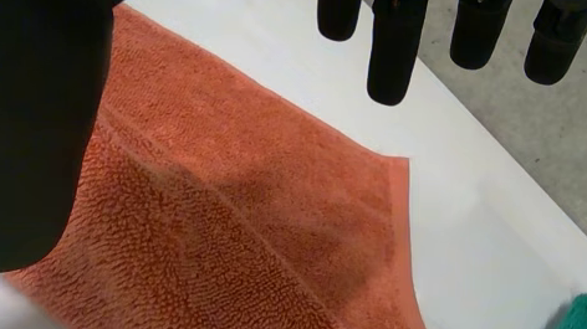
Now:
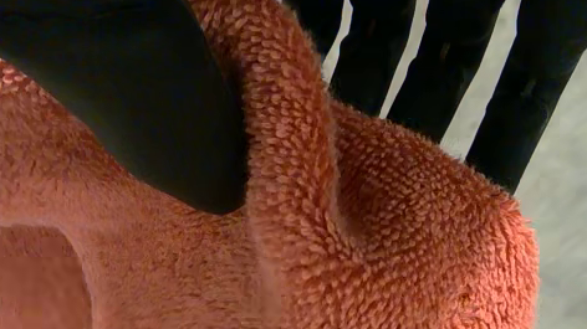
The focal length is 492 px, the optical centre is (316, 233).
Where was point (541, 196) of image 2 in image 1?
out of view
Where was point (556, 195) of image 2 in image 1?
out of view
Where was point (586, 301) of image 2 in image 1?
out of view
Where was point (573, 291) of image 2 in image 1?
out of view
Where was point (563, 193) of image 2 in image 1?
out of view
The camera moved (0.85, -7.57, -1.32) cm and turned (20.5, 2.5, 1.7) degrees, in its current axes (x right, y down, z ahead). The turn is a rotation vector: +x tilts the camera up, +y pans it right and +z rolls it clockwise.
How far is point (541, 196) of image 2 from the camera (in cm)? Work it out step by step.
Match in image 1: out of view, so can't triangulate
Depth by eye ≈ 56.8 cm
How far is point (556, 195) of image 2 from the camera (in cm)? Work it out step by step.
Match in image 1: out of view, so can't triangulate
Depth by eye ≈ 56.1 cm
